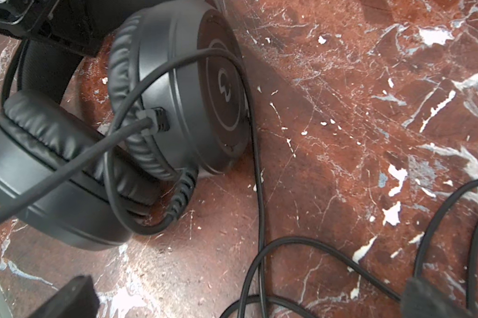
[INFO] the ridged earcup @ (122, 48) lateral side relative to the gripper: left
[INFO] jaw alignment to the smooth earcup @ (35, 137): 4 in left; 0 in up
[INFO] Up/down to aim the fingers at the headphones @ (165, 21) (camera frame): up
[INFO] the headphones @ (165, 21) lateral side relative to the gripper: left
[INFO] end effector to the headphones @ (165, 21) axial: 4 in
